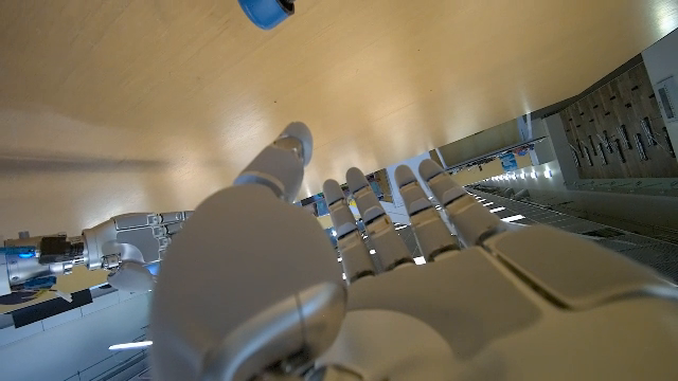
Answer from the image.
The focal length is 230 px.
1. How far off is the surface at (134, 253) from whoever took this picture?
408 millimeters
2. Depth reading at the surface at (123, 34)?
213 millimeters
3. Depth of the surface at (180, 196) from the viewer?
723 millimeters
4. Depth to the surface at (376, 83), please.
425 millimeters
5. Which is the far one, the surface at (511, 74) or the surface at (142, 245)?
The surface at (511, 74)
